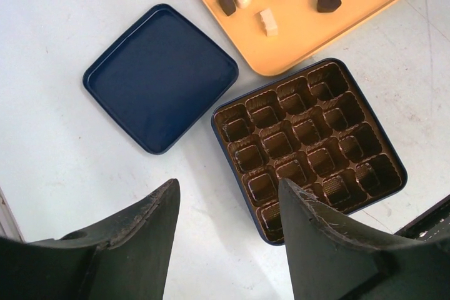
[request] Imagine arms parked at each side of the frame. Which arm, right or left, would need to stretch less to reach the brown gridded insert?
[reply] Right.
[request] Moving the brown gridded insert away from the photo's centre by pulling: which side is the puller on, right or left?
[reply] Right.
